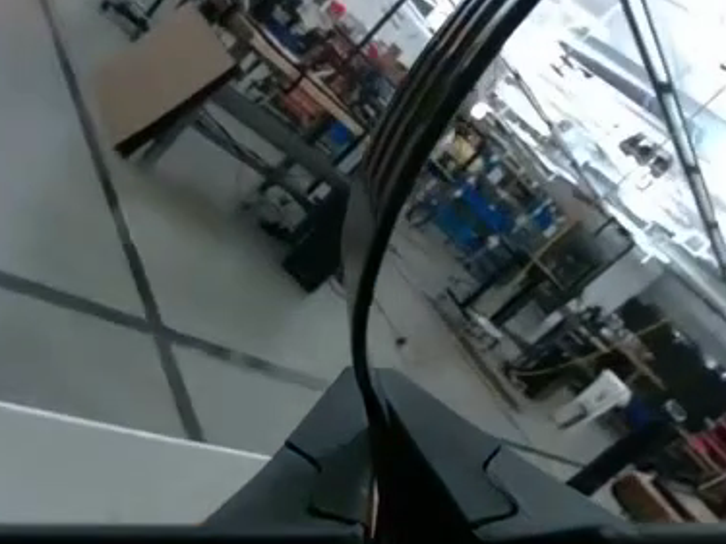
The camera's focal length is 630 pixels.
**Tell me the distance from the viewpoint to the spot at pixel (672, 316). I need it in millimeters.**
4748 mm.

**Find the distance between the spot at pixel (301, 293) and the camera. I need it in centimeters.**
348.7 cm.

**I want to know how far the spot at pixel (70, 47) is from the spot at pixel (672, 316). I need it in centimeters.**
443.1 cm.

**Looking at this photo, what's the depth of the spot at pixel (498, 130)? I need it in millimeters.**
4994 mm.

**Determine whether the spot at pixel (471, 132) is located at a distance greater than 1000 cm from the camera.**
No.

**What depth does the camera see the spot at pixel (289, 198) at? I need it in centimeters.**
404.5 cm.

